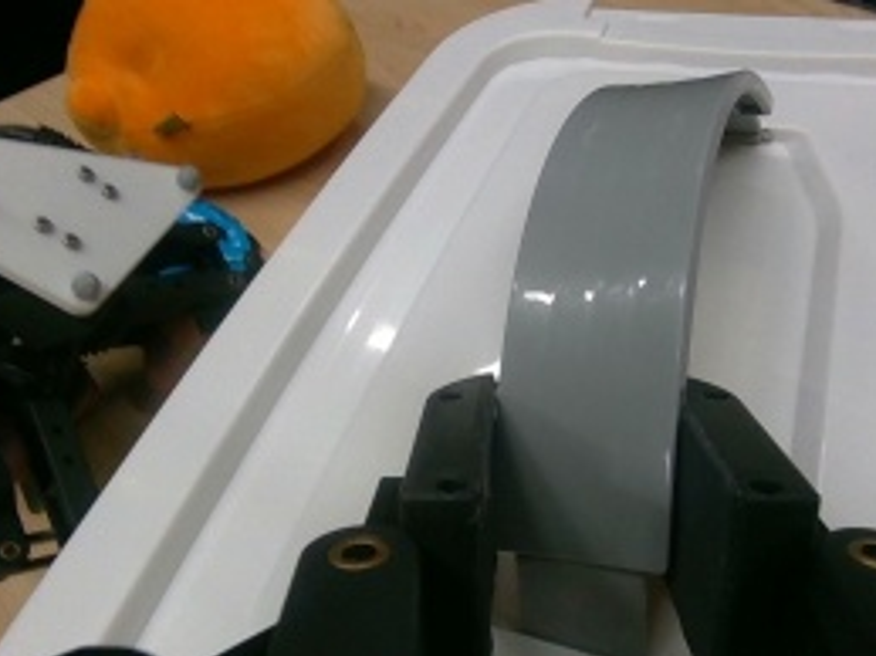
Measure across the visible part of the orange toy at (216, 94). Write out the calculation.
Actual size ~ 13.9 cm
Edge pixels: (69, 94), (363, 94)
Size in pixels = 363 - 69 = 294 px
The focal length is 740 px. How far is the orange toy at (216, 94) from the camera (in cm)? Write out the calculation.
Distance from the camera = focal length * actual size / size in pixels = 740 * 13.9 / 294 = 35.0 cm
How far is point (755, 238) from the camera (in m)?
0.162
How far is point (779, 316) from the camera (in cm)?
14.2
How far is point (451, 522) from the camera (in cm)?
7.0
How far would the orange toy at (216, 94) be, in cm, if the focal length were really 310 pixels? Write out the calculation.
Distance from the camera = focal length * actual size / size in pixels = 310 * 13.9 / 294 = 14.7 cm
